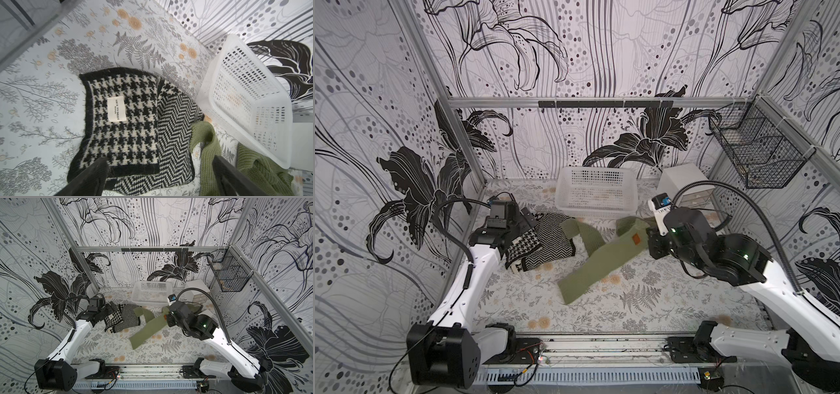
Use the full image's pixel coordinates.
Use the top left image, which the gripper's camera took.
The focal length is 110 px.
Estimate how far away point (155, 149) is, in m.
0.210
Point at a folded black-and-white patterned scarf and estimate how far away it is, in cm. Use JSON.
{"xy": [135, 135], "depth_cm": 21.8}
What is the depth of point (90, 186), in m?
0.073
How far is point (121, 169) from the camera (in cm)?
19.6
